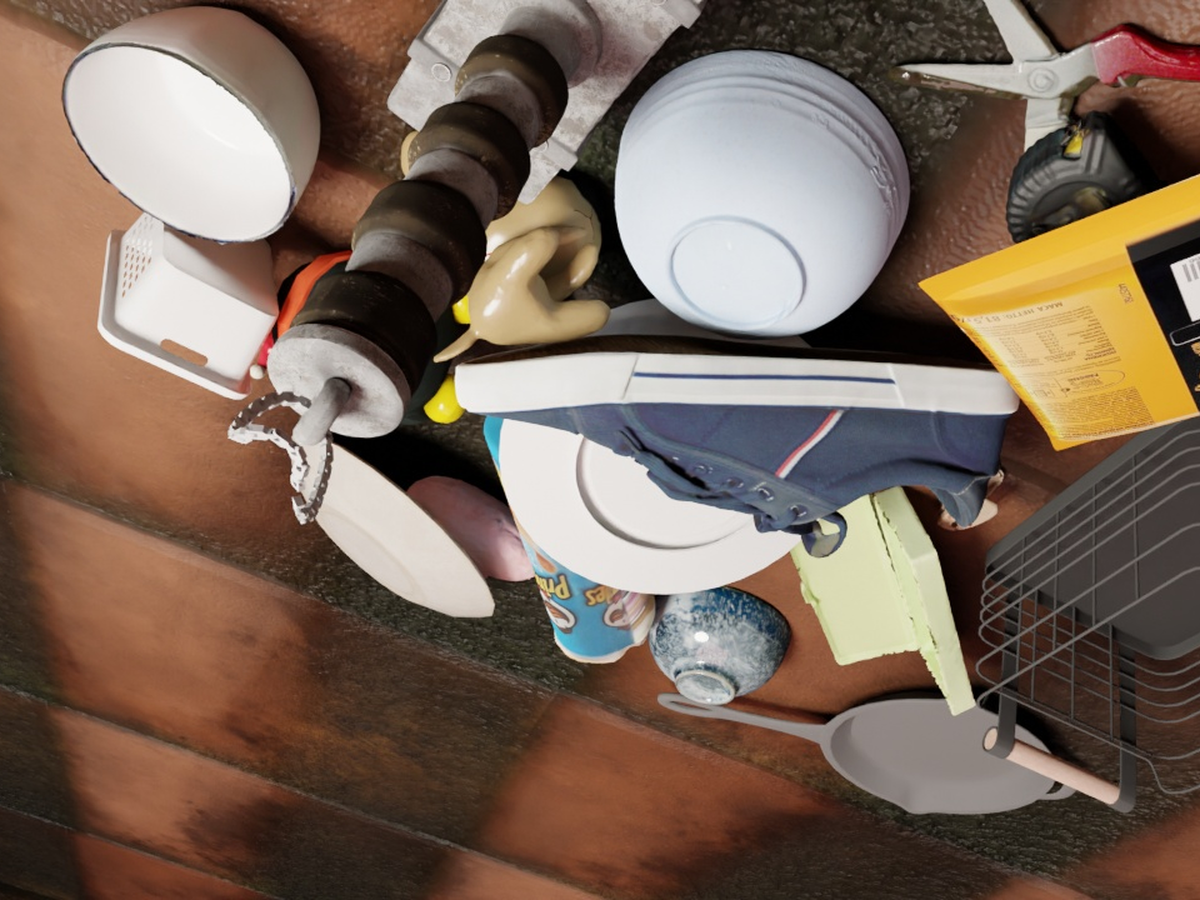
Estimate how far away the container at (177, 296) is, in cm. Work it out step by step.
Edge pixels: (102, 284), (275, 321)
True size: about 9.8 cm
Size in pixels = sqrt((275 - 102)^2 + (321 - 284)^2) = 177 px
Focal length: about 1150 px
Depth = focal length * true size / size in pixels = 1150 * 9.8 / 177 = 63.7 cm
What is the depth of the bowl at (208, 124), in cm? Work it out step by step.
Edge pixels: (66, 117), (321, 117)
True size: about 12.9 cm
Size in pixels = 321 - 66 = 255 px
Depth = focal length * true size / size in pixels = 1150 * 12.9 / 255 = 58.2 cm
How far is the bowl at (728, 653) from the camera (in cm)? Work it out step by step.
Edge pixels: (648, 641), (790, 641)
True size: about 11.1 cm
Size in pixels = 790 - 648 = 142 px
Depth = focal length * true size / size in pixels = 1150 * 11.1 / 142 = 89.9 cm
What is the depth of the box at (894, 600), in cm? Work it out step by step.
Edge pixels: (854, 500), (960, 714)
True size: about 16.5 cm
Size in pixels = sqrt((960 - 854)^2 + (714 - 500)^2) = 239 px
Depth = focal length * true size / size in pixels = 1150 * 16.5 / 239 = 79.4 cm
